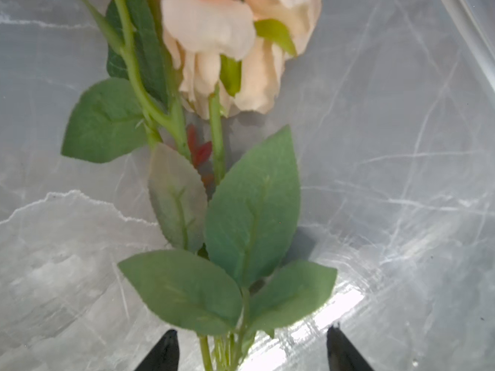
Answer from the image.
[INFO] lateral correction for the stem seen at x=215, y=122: left
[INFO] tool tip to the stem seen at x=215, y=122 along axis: 3.3 centimeters
